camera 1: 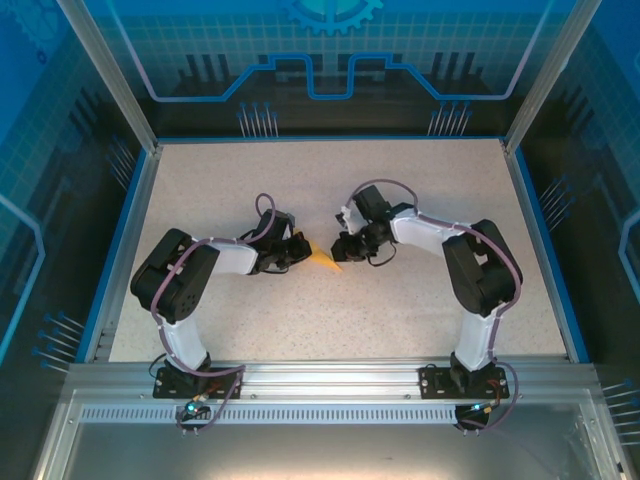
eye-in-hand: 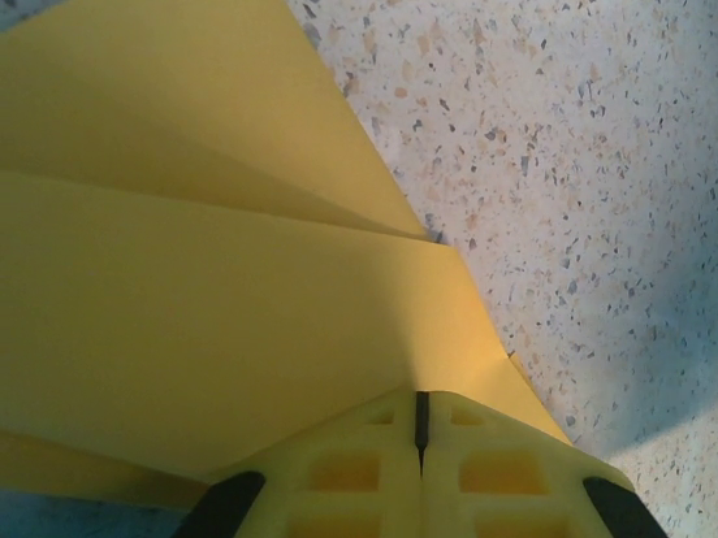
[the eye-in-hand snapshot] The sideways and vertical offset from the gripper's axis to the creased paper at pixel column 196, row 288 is 3.0 centimetres left and 3.6 centimetres up.
